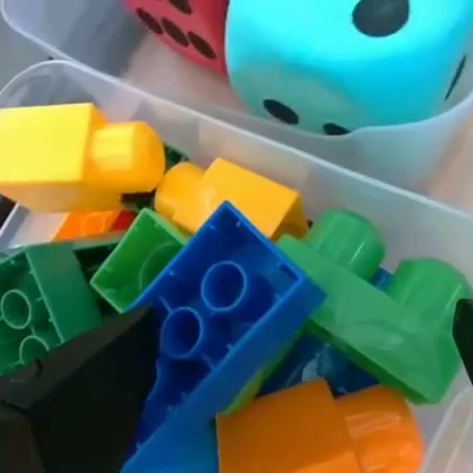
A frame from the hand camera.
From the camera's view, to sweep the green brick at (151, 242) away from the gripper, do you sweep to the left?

yes

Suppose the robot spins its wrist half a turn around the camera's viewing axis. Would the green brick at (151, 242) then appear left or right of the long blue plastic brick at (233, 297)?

right

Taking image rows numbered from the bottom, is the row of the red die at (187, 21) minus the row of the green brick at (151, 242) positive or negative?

positive

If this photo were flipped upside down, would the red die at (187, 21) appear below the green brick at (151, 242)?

yes

